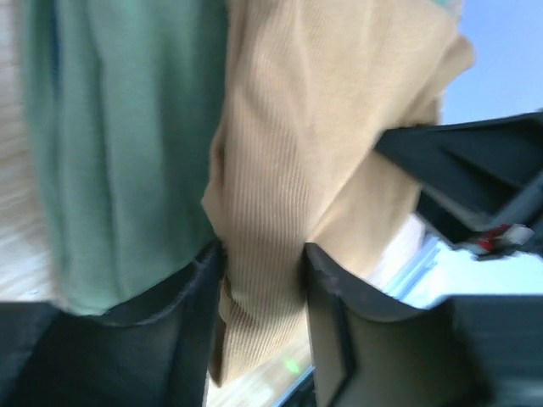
I need to know which of the spot at pixel (x=477, y=30) and the spot at pixel (x=264, y=88) is farther from the camera. spot at pixel (x=477, y=30)
farther from camera: the spot at pixel (x=478, y=235) than the spot at pixel (x=304, y=75)? Reply YES or NO. YES
depth check: the spot at pixel (x=528, y=20) vs the spot at pixel (x=330, y=263), which is farther spot at pixel (x=528, y=20)
Find the distance between the spot at pixel (x=477, y=30) and the spot at pixel (x=528, y=20). Report lengths in cm. Number only. 4.4
Estimate how far from the lens the spot at pixel (x=305, y=80) is. Report lengths in cm. Number only. 12.0
